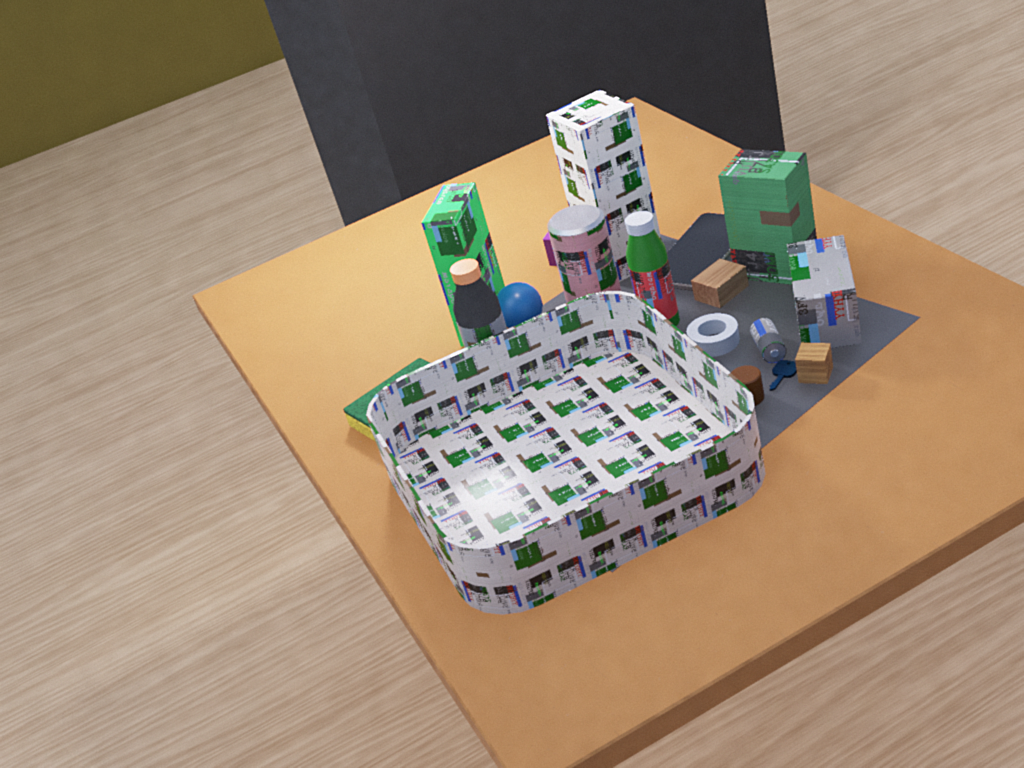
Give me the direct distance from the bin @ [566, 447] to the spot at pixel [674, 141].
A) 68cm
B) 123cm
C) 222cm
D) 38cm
A

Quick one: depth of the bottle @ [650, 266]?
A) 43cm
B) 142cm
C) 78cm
B

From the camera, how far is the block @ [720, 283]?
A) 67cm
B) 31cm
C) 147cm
C

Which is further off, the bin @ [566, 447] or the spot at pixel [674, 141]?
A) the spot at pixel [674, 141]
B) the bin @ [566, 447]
A

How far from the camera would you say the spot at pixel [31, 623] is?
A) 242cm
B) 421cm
A

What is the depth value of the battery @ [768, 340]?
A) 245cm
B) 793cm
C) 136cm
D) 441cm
C

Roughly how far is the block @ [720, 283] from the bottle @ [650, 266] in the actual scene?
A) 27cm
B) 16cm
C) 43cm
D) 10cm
D

